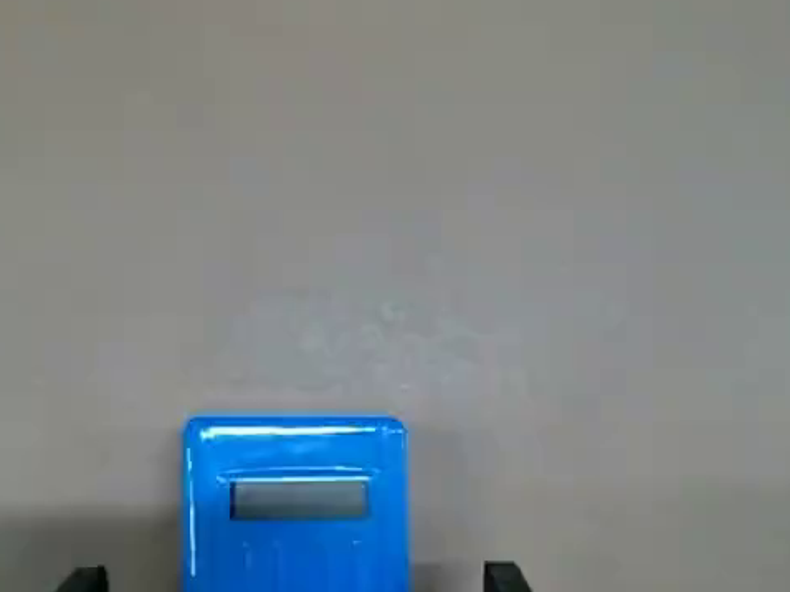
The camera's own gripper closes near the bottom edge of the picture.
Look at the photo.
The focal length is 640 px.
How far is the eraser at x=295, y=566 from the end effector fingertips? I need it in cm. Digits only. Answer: 1.3
